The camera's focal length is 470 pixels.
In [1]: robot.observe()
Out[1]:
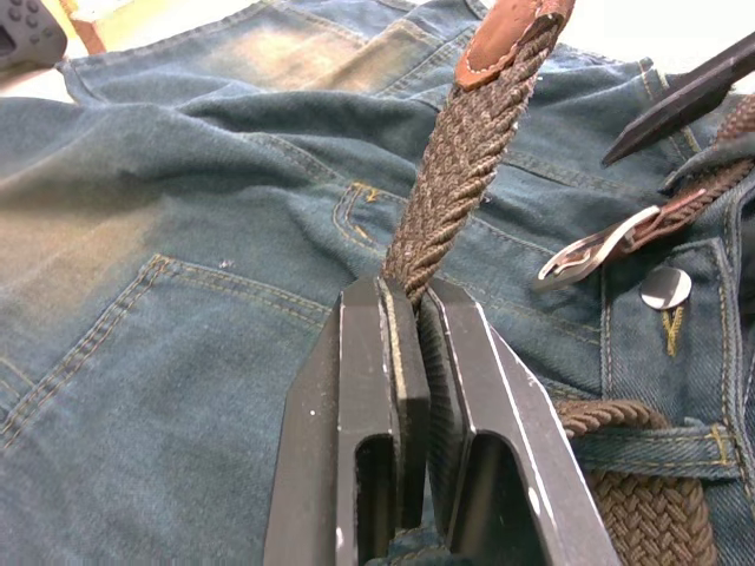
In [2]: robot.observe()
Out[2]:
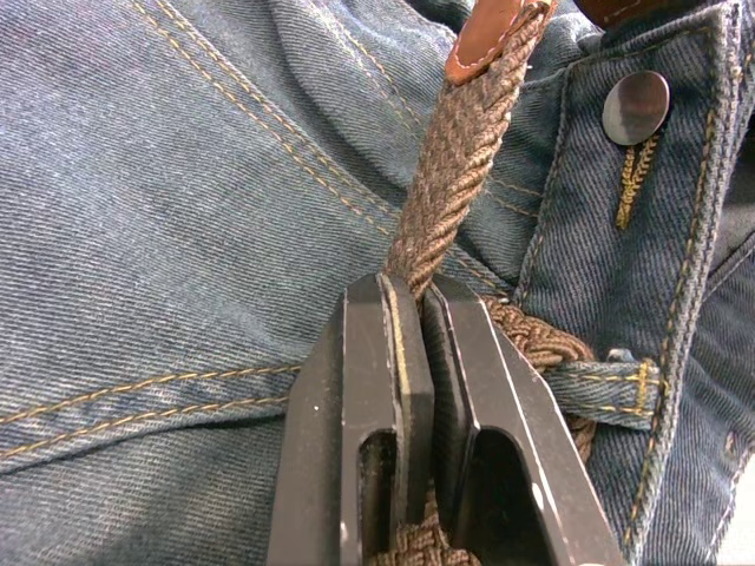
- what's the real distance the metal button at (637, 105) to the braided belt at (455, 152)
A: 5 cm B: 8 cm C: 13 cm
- A
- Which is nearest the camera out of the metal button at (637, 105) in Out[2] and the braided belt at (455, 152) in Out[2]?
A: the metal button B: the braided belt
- B
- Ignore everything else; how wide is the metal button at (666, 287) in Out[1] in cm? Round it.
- 2 cm
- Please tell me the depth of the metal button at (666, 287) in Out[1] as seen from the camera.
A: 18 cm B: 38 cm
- A
